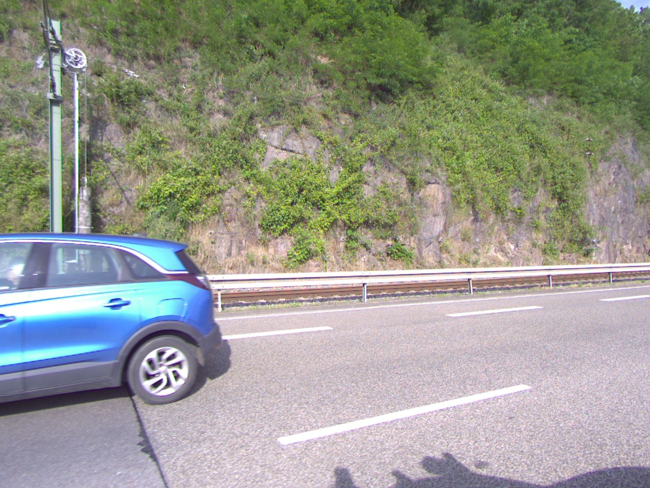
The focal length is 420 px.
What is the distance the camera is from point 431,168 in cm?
2132

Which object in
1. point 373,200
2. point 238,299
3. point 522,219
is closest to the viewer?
point 238,299

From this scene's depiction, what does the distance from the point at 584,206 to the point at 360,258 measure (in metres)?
19.8

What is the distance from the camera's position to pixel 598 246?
31.2 m

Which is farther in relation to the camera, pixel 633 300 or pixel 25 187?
pixel 25 187

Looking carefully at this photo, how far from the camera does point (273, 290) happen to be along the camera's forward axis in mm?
4544

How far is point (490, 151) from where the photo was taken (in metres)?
25.4

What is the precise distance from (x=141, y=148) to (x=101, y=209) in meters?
2.51

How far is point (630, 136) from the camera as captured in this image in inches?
1565

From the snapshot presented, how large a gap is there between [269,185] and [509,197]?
15264 millimetres

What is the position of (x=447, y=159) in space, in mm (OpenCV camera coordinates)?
(6429, -4295, 23010)

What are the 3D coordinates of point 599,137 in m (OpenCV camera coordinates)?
(21.00, -7.82, 34.04)

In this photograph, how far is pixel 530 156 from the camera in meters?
27.7

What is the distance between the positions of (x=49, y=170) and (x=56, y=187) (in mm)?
487

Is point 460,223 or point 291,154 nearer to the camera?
point 291,154

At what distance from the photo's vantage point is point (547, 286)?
545 inches

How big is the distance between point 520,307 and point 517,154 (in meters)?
18.8

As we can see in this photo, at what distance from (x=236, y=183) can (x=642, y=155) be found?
1530 inches

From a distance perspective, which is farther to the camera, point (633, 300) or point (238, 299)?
point (633, 300)

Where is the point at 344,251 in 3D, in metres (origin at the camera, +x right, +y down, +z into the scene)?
(0.83, 0.31, 18.71)

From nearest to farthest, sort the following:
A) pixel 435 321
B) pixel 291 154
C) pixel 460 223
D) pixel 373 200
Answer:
pixel 435 321 → pixel 291 154 → pixel 373 200 → pixel 460 223

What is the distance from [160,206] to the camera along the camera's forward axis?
46.9 ft

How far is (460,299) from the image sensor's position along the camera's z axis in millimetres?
10669
